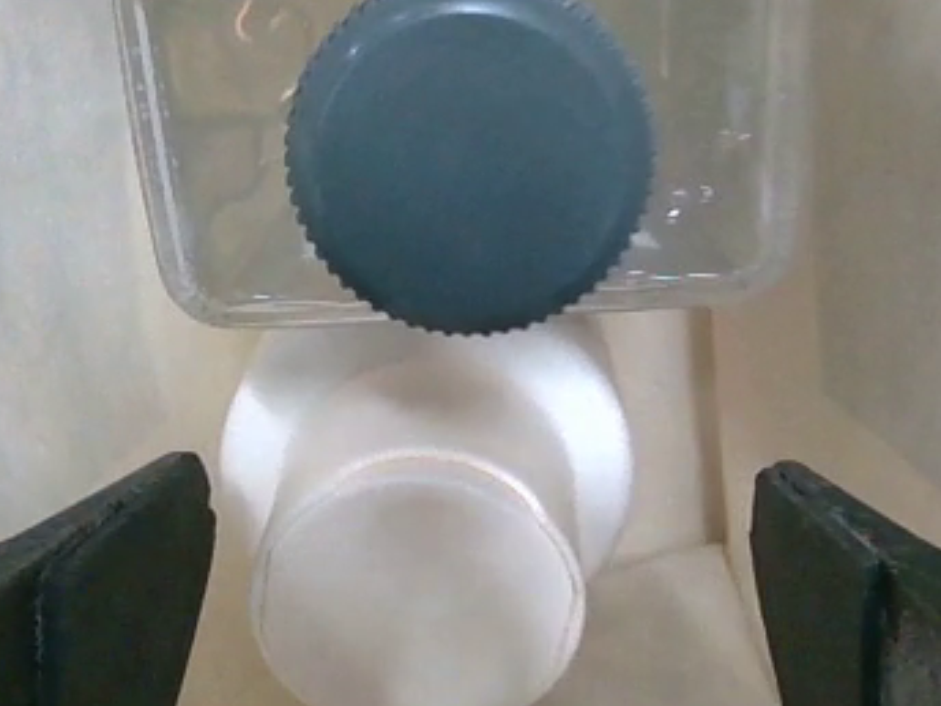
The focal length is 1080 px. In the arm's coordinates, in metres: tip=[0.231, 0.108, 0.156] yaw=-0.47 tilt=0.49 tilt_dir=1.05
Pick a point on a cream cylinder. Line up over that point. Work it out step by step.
Cream cylinder: at (422, 576)
Going straight down, the gripper lands at: (501, 466)
Error right in the picture ≈ -0.011 m
Error up in the picture ≈ -0.012 m
Picture right, in the arm's axes = (cos(yaw), sin(yaw)) = (cos(-0.47), sin(-0.47)) = (0.892, -0.453)
Picture up, in the arm's axes = (-sin(yaw), cos(yaw)) = (0.453, 0.892)
Move = error right * picture right + error up * picture up = -0.011 * (0.892, -0.453) + (-0.012) * (0.453, 0.892) = (-0.015, -0.006) m
Goal = tip + move = (0.231, 0.108) + (-0.015, -0.006) = (0.216, 0.102) m
Distance to move = sqrt((-0.015)^2 + (-0.006)^2) = 0.016 m
Already lined up (within 0.02 m)? 0.016 < 0.02, so yes
